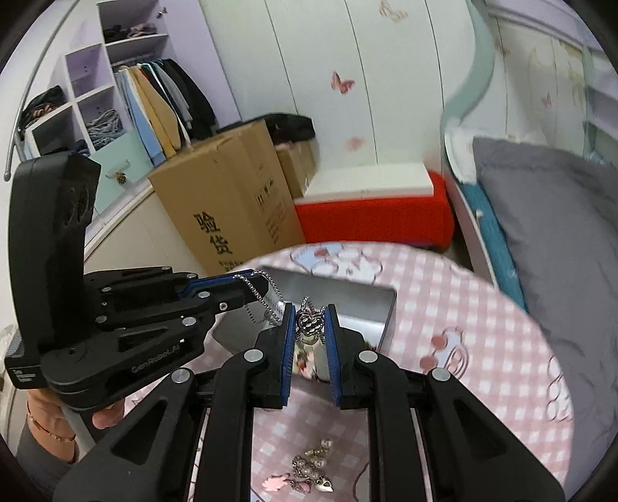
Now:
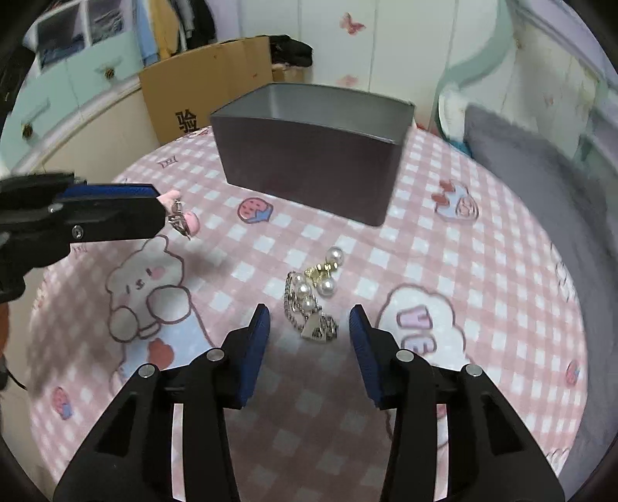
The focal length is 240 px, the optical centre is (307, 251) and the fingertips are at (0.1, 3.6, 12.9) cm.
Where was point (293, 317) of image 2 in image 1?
[299, 484]
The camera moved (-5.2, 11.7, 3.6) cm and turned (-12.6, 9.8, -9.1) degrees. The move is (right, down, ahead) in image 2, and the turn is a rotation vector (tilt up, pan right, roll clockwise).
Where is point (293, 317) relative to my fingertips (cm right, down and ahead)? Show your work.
Match in image 1: (299, 484)
Lens distortion: too large to triangulate
Depth ≈ 12.5 cm
Right of the camera = (x - centre x) * depth / focal length = (293 - 307) * 12.5 / 240 = -0.7 cm
Down from the camera = (y - centre y) * depth / focal length = (317 - 251) * 12.5 / 240 = 3.4 cm
Offset = (right, down, depth) - fingertips = (-0.7, 3.4, 12.5) - (0.1, 3.6, 12.9) = (-0.8, -0.2, -0.4) cm
If I closed now, would that point be between the fingertips? yes
